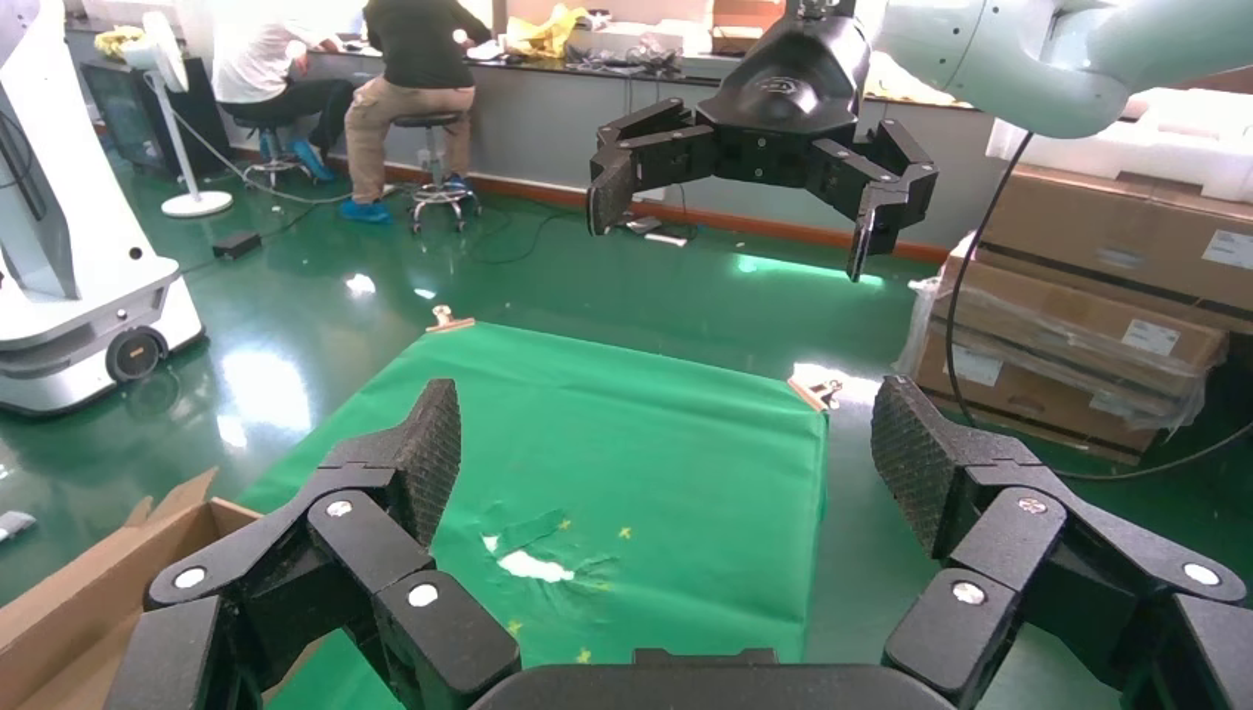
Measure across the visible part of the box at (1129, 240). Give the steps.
Physical size ≈ 28.3 cm
Edges: (1114, 299), (1145, 182)
Size in pixels = √((1145 − 1114)² + (299 − 182)²) = 121 px
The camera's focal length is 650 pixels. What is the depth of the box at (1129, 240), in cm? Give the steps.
Distance from the camera = focal length × physical size / size in pixels = 650 × 28.3 / 121 = 152.0 cm
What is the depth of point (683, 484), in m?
0.706
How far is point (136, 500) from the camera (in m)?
1.734
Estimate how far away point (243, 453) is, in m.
1.899
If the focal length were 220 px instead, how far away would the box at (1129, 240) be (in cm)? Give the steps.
Distance from the camera = focal length × physical size / size in pixels = 220 × 28.3 / 121 = 51.5 cm
